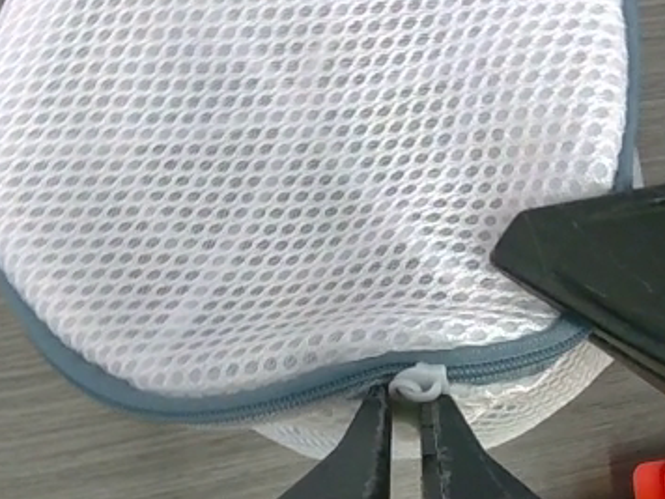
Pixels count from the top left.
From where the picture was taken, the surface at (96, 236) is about 0.172 m away.
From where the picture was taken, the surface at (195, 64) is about 0.176 m away.
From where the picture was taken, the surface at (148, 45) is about 0.180 m away.
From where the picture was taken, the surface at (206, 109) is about 0.173 m away.
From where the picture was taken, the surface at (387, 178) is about 0.157 m away.
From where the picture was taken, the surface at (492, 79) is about 0.157 m away.
